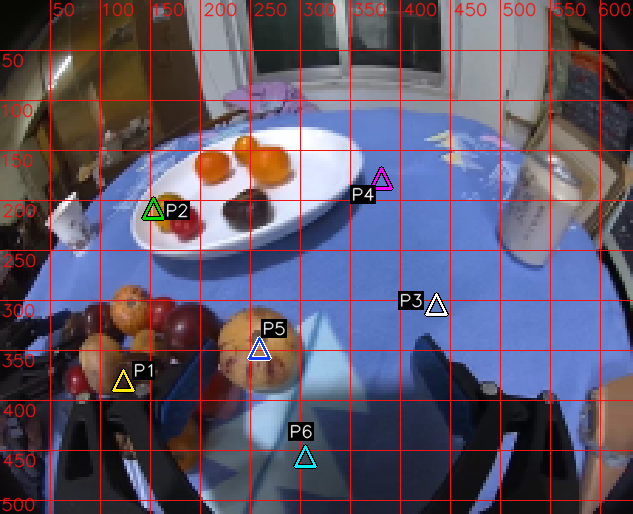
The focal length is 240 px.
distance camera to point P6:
3.9 in
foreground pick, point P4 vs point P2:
Point P2
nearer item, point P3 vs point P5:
Point P5
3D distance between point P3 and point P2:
10.6 in
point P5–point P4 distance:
8.7 in
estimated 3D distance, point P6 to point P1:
4.5 in
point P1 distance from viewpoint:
3.9 in
